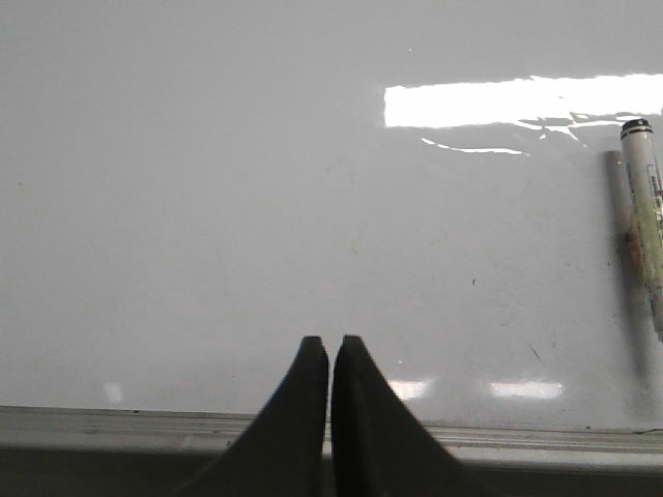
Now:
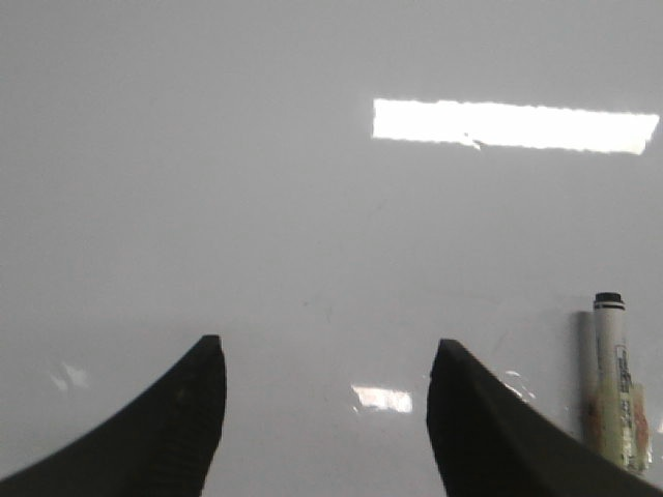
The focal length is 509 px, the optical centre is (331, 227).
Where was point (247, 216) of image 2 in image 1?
[265, 91]
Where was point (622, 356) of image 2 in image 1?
[654, 174]
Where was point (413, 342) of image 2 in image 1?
[440, 191]
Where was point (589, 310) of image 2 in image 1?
[618, 147]
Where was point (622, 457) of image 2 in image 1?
[662, 267]
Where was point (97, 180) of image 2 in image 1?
[120, 71]
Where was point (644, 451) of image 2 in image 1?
out of view
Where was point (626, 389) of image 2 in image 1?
[660, 204]
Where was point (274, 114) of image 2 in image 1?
out of view
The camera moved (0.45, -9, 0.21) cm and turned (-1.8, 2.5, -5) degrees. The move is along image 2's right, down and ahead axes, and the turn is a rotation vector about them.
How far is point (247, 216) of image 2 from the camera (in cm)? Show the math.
Match in image 1: (265, 91)
Lens distortion: small
With the camera's turn undone = (265, 91) rotated by (1.8, -2.5, 5) degrees = (255, 67)
Shift in y = 67 - 216 = -149 px
Pixels from centre = 67 - 227 = -160 px
Depth = (focal length * move down - pixels from centre * move ahead) / shift = (509 * (-9) - (-160) * 0.21) / (-149) = (-4581 - (-33.6)) / (-149) = -4547.4 / (-149) = 30.5 cm
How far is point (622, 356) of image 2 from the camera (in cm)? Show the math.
Match in image 1: (654, 174)
Lens distortion: small
With the camera's turn undone = (654, 174) rotated by (1.8, -2.5, 5) degrees = (629, 186)
Shift in y = 186 - 356 = -170 px
Pixels from centre = 186 - 227 = -41 px
Depth = (focal length * move down - pixels from centre * move ahead) / shift = (509 * (-9) - (-41) * 0.21) / (-170) = (-4581 - (-8.61)) / (-170) = -4572.39 / (-170) = 26.9 cm
